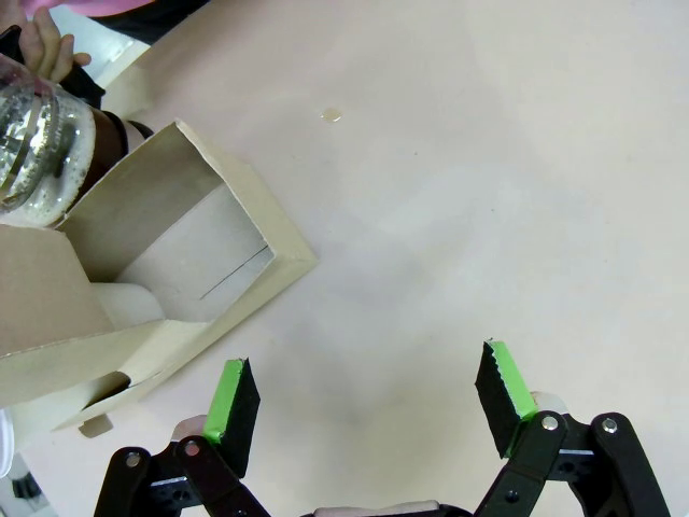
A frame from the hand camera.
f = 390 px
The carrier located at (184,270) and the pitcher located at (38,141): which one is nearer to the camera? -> pitcher
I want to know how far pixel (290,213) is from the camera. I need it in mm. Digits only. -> 251
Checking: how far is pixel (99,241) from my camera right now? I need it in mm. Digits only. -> 211
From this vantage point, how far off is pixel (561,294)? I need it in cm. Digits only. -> 22.2
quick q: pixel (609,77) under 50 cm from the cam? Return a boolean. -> true
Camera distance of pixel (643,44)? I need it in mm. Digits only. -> 217
